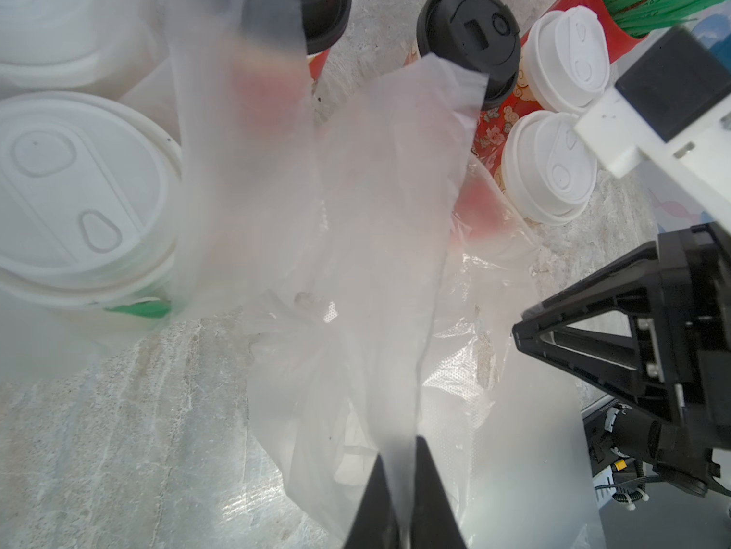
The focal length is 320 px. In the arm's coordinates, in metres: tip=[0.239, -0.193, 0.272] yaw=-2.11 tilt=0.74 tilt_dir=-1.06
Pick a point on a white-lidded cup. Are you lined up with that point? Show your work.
White-lidded cup: pixel (549, 165)
Where the gripper would land if lowered vertically: (304, 359)
Gap right in the image ≈ 0.150 m
Gap up in the image ≈ 0.143 m
Image right, in the arm's axes = (cos(yaw), sin(yaw)) = (cos(-2.11), sin(-2.11)) = (-0.513, -0.858)
Image up, in the arm's axes = (-sin(yaw), cos(yaw)) = (0.858, -0.513)
Move = gap right · image right + gap up · image up = 0.150 · (-0.513, -0.858) + 0.143 · (0.858, -0.513) = (0.046, -0.202) m
New position = tip + move = (0.239, -0.193) + (0.046, -0.202) = (0.285, -0.395) m
Length of the move = √(0.046² + (-0.202)²) = 0.207 m
Lined up (within 0.02 m)? 0.207 ≥ 0.02, so no
